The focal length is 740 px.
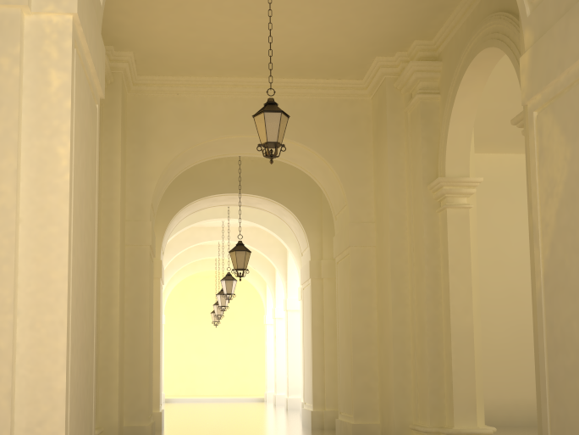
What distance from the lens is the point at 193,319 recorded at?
39107 millimetres

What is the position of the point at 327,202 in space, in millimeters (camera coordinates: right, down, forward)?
(900, -352, 18177)

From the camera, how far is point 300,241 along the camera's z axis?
19.0 metres

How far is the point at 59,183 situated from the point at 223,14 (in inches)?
290

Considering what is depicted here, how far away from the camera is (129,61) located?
12.5 m

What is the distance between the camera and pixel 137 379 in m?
12.5

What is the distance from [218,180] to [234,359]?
2256 cm

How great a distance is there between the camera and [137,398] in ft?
40.8

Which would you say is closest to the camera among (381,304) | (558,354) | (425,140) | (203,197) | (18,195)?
(18,195)

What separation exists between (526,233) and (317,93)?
25.2ft

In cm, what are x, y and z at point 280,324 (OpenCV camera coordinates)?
(-36, 440, 3037)

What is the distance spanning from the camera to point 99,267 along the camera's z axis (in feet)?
38.2

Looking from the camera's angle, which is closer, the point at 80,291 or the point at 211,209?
the point at 80,291

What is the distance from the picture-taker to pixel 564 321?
578 centimetres

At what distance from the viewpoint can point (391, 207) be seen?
41.6ft

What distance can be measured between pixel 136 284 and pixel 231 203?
6.56 metres

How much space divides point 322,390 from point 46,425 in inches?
535

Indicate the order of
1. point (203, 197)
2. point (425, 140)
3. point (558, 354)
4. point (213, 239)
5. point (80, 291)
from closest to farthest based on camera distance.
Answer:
point (80, 291), point (558, 354), point (425, 140), point (203, 197), point (213, 239)

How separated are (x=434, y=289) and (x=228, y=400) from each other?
77.5ft

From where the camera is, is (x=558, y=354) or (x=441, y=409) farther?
(x=441, y=409)

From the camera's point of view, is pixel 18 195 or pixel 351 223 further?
pixel 351 223

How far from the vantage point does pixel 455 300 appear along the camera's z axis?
1133cm

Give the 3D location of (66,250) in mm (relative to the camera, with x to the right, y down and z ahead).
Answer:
(-1364, 198, 4460)
